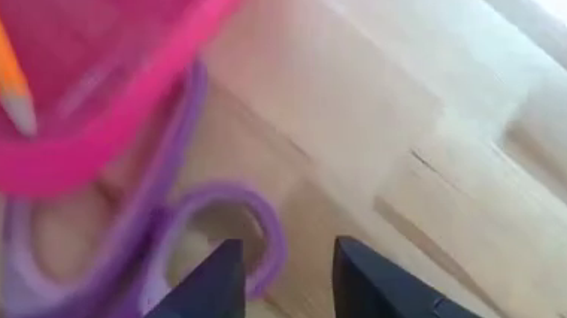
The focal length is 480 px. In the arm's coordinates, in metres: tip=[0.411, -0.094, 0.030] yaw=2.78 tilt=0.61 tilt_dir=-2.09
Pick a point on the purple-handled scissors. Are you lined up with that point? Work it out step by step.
Purple-handled scissors: at (145, 260)
Spot straight below the gripper: (266, 264)
Offset right in the picture ≈ -0.032 m
Offset up in the picture ≈ 0.001 m
Picture right, in the arm's axes = (cos(yaw), sin(yaw)) = (cos(2.78), sin(2.78)) = (-0.935, 0.354)
Picture up, in the arm's axes = (-sin(yaw), cos(yaw)) = (-0.354, -0.935)
Move = offset right × picture right + offset up × picture up = -0.032 × (-0.935, 0.354) + 0.001 × (-0.354, -0.935) = (0.030, -0.012) m
Goal = tip + move = (0.411, -0.094) + (0.030, -0.012) = (0.441, -0.106) m
Distance to move = √(0.030² + (-0.012)²) = 0.032 m
Lined up (within 0.02 m)? 0.032 ≥ 0.02, so no
